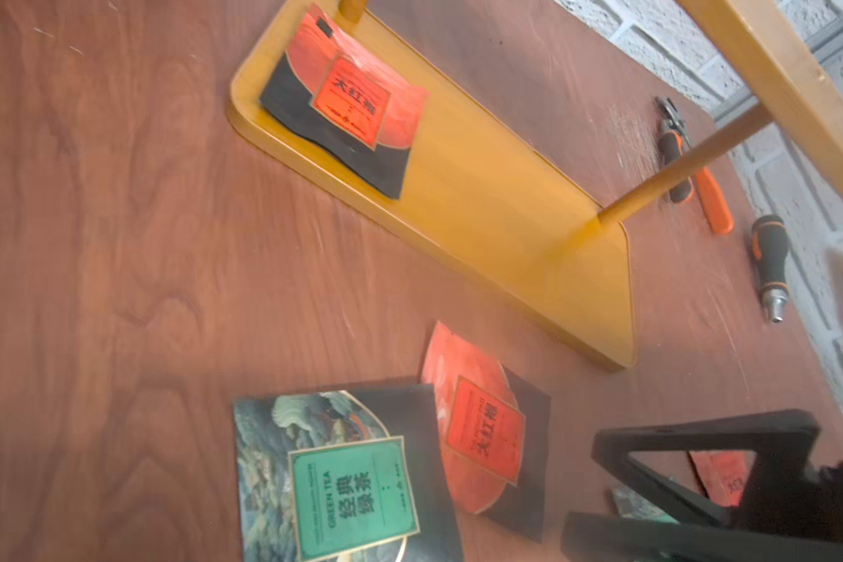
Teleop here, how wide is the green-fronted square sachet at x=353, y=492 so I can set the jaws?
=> 5 cm
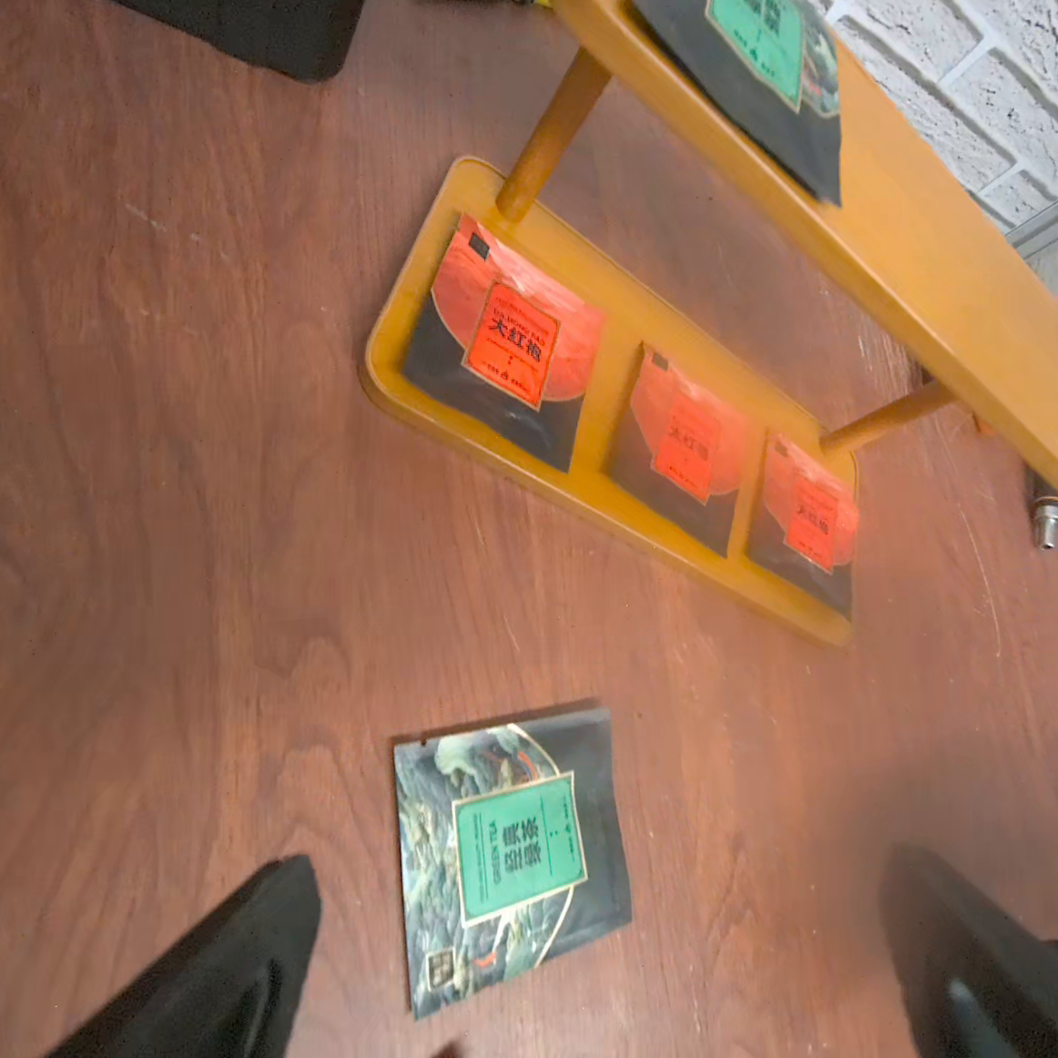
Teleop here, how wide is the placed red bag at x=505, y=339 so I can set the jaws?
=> 8 cm
